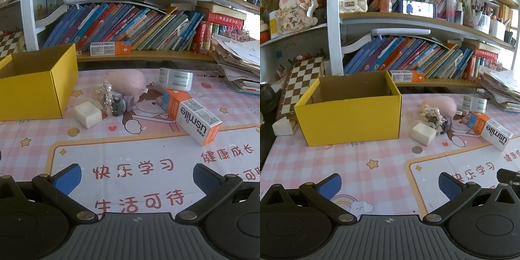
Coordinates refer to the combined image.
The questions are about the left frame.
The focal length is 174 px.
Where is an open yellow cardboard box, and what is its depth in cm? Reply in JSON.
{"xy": [23, 94], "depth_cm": 31.8}
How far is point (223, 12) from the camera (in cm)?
55.8
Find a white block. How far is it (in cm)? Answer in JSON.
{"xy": [87, 114], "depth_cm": 34.7}
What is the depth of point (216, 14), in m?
0.576
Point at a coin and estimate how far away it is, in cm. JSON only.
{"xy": [73, 132], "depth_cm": 34.4}
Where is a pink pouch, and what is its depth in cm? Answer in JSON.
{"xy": [127, 82], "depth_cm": 39.3}
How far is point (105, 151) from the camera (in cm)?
31.3
